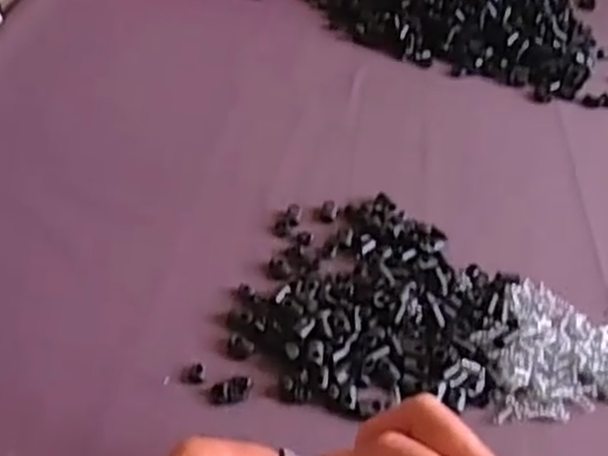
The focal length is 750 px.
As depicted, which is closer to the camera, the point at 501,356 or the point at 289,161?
the point at 501,356

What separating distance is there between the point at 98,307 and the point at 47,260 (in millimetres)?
53

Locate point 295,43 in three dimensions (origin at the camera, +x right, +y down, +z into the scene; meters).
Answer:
(-0.008, -0.173, 0.694)

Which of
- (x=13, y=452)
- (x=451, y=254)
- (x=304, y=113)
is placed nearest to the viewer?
(x=13, y=452)

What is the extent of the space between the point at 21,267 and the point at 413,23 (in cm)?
42.1

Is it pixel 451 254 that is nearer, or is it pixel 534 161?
pixel 451 254

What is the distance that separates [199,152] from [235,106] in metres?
0.066

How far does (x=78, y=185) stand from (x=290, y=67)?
230mm

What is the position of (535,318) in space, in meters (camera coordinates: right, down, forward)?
(0.143, 0.054, 0.510)

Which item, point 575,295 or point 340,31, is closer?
point 575,295

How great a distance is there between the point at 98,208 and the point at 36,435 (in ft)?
0.569

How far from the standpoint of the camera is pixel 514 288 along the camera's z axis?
20.67 inches

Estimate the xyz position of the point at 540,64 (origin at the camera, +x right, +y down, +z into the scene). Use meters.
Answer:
(0.209, -0.149, 0.699)

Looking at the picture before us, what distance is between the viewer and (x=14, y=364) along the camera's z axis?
0.445 meters

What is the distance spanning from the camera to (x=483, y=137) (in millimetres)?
640

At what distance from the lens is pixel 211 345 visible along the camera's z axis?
0.466 meters

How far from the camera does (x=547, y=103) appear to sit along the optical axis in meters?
0.686

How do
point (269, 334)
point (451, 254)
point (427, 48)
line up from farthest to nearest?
point (427, 48), point (451, 254), point (269, 334)

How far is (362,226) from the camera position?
0.545 metres

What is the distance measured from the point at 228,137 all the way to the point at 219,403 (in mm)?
230

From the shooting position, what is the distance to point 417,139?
0.624 meters

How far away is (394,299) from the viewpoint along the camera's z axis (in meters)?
0.496

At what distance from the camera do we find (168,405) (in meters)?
0.435
